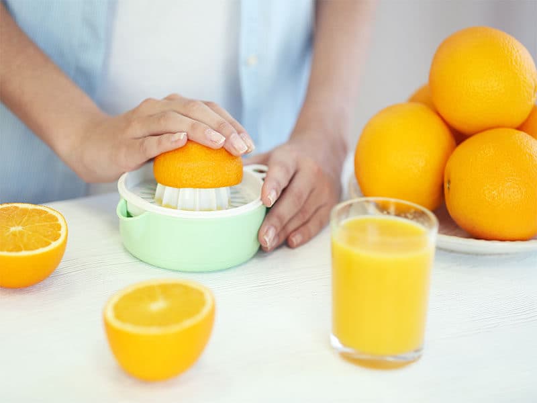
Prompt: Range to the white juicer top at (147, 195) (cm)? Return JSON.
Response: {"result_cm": 82.4}

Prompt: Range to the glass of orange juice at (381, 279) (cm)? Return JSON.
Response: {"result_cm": 64.6}

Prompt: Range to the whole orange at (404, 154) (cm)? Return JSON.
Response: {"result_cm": 80.5}

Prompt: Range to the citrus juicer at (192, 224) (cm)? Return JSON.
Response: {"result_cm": 75.4}

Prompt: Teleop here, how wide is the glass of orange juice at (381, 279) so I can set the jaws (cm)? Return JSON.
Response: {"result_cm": 6.7}

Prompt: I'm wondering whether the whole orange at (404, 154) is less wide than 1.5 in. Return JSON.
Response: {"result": false}

